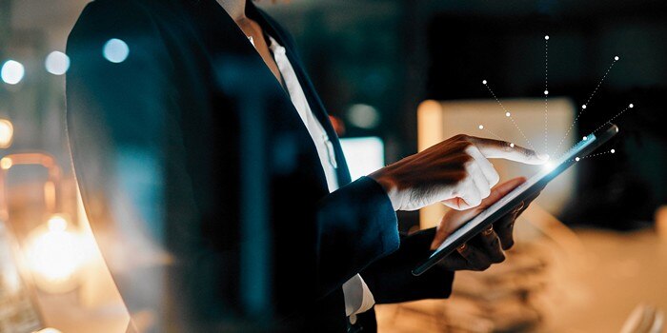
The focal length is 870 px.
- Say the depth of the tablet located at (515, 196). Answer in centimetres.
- About 83.5 centimetres.
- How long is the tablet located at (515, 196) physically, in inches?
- Around 9.4 inches long.
